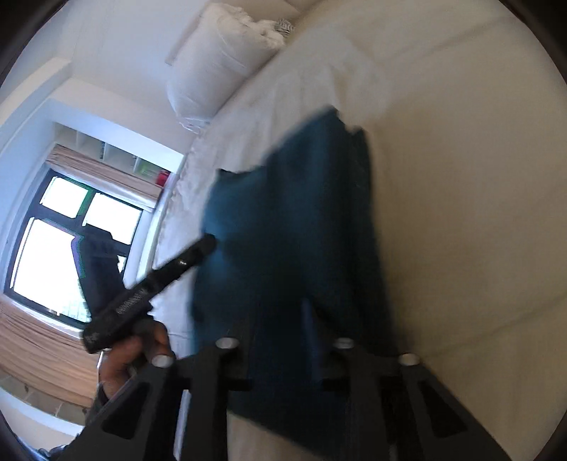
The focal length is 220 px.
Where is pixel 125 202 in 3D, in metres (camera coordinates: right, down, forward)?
(-1.849, -0.497, 2.030)

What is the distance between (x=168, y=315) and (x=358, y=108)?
47.0cm

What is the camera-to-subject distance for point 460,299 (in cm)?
7.4

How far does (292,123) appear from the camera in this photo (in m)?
0.26

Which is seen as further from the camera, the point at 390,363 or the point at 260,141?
the point at 260,141

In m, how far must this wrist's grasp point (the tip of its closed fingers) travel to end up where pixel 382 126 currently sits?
0.15

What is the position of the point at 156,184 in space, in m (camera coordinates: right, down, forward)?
(-1.437, -0.684, 2.098)

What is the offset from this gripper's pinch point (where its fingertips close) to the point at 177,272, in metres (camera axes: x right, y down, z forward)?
(-0.095, -0.012, 0.049)

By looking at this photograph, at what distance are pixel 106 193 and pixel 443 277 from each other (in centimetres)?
276.7

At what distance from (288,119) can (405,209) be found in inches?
9.26

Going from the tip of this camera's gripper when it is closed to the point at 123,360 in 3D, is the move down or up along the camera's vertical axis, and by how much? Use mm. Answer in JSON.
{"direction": "down", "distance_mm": 66}

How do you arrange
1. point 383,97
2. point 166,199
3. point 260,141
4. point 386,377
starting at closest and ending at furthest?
point 386,377 → point 383,97 → point 260,141 → point 166,199

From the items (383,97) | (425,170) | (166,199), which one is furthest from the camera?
(166,199)

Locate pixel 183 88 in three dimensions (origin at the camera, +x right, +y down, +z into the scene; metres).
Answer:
(-0.483, -0.758, 0.771)

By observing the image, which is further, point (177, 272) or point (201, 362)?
point (177, 272)

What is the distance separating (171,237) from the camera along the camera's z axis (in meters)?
0.58

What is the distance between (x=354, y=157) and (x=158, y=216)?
1909mm

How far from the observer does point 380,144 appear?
142 millimetres

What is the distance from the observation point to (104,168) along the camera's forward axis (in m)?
1.67

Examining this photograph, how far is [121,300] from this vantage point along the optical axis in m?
0.14

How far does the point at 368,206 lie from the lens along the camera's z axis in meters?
0.13

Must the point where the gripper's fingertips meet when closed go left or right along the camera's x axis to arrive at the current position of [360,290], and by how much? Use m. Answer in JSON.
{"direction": "right", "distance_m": 0.042}

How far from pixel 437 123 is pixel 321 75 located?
242 mm

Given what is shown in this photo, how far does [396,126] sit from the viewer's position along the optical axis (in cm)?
13.3

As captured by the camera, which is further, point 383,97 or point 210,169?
point 210,169

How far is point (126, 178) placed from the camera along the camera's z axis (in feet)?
6.10

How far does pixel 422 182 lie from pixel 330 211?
0.06m
